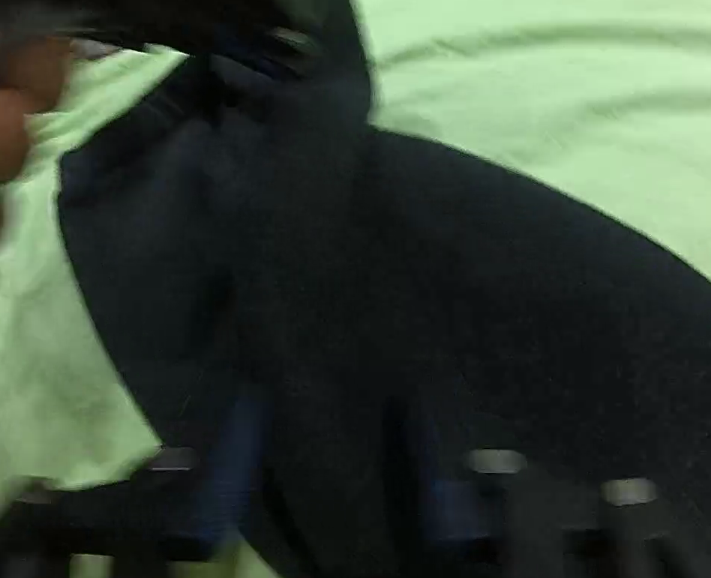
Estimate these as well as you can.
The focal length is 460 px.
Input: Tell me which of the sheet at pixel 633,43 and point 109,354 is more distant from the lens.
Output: The sheet at pixel 633,43
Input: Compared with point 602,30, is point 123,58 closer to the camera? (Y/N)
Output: N
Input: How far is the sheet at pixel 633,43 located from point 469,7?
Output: 10.9 centimeters
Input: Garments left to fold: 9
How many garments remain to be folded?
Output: 9 garments
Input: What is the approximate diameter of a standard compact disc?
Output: 12 centimetres
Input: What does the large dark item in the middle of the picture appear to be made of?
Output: Fabric
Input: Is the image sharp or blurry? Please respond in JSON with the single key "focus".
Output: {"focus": "blurry"}
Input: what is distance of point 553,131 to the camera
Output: 18.1 centimeters
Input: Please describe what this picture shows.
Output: The picture shows a large dark garment or piece of cloth lying on a pale green fabric surface, with blurred dark gripper parts at the edges.
